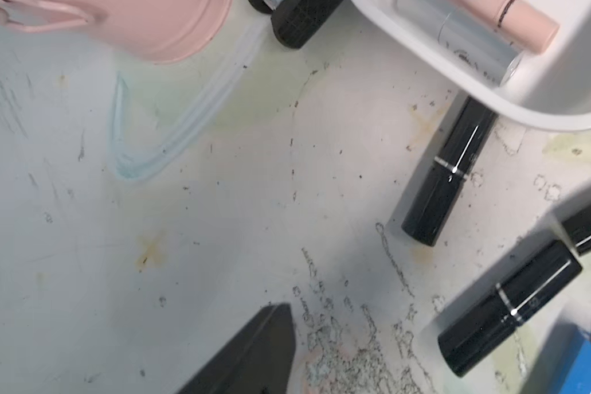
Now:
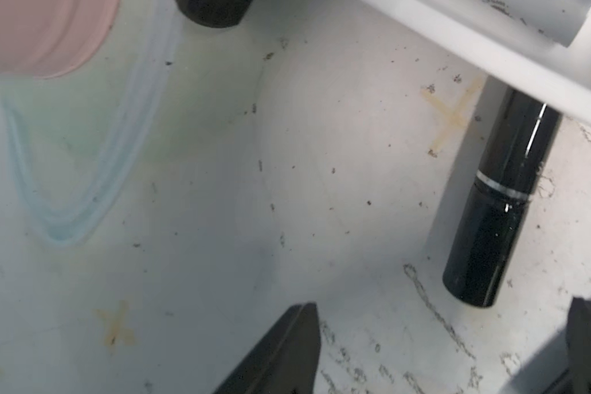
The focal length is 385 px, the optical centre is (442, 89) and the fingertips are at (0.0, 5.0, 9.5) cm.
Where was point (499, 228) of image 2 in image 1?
[443, 192]
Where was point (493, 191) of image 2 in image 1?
[443, 167]
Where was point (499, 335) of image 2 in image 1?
[433, 281]
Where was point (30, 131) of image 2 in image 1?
[130, 97]
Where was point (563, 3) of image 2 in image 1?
[497, 58]
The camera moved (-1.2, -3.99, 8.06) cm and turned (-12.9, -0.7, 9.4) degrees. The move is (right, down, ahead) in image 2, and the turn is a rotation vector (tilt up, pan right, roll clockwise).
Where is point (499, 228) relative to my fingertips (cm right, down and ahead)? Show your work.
Match in image 1: (443, 192)
Lens distortion: small
With the camera's turn undone = (443, 192) rotated by (12.9, 0.7, -9.4) degrees = (457, 101)
Parallax in y = 101 - 228 = -127 px
Pixels from centre = 101 - 89 = 12 px
Depth = (focal length * move down - pixels from centre * move ahead) / parallax = (385 * (-3.99) - 12 * 8.06) / (-127) = (-1536.15 - 96.72) / (-127) = -1632.87 / (-127) = 12.9 cm
Right of the camera ~ 1.9 cm
Down from the camera ~ 4.3 cm
Offset = (right, down, depth) - fingertips = (1.9, 4.3, 12.9) - (0.0, 5.0, 9.5) = (1.9, -0.7, 3.4) cm
Would closing now pinch that exact spot? no
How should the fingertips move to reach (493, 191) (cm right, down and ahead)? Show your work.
Match in image 1: (443, 167)
Lens distortion: small
With the camera's turn undone = (443, 167) rotated by (12.9, 0.7, -9.4) degrees = (453, 78)
Parallax in y = 78 - 191 = -113 px
Pixels from centre = 78 - 89 = -11 px
Depth = (focal length * move down - pixels from centre * move ahead) / parallax = (385 * (-3.99) - (-11) * 8.06) / (-113) = (-1536.15 - (-88.66)) / (-113) = -1447.49 / (-113) = 12.8 cm
Right of the camera ~ 1.7 cm
Down from the camera ~ 3.2 cm
Offset = (right, down, depth) - fingertips = (1.7, 3.2, 12.8) - (0.0, 5.0, 9.5) = (1.7, -1.8, 3.3) cm
Would closing now pinch that exact spot? no
